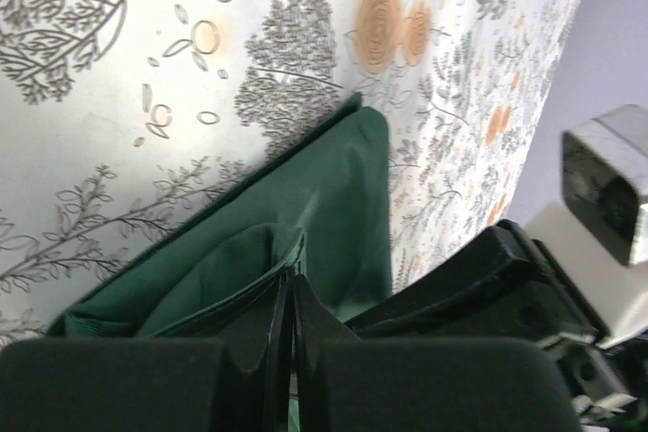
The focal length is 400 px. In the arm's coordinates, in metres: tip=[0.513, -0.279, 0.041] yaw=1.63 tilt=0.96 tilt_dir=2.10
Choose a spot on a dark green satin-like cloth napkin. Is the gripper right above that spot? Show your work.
Dark green satin-like cloth napkin: pixel (300, 218)
Spot straight below the gripper: (247, 257)
Offset right in the picture ~ 0.023 m
Offset up in the picture ~ 0.012 m
Picture right, in the arm's axes = (cos(yaw), sin(yaw)) = (cos(1.63), sin(1.63)) = (-0.059, 0.998)
Picture up, in the arm's axes = (-sin(yaw), cos(yaw)) = (-0.998, -0.059)
Move = offset right * picture right + offset up * picture up = 0.023 * (-0.059, 0.998) + 0.012 * (-0.998, -0.059) = (-0.013, 0.022) m
Goal = tip + move = (0.513, -0.279) + (-0.013, 0.022) = (0.500, -0.257) m
Length of the move = sqrt((-0.013)**2 + 0.022**2) = 0.026 m
Lined up (within 0.02 m)? 0.026 >= 0.02, so no
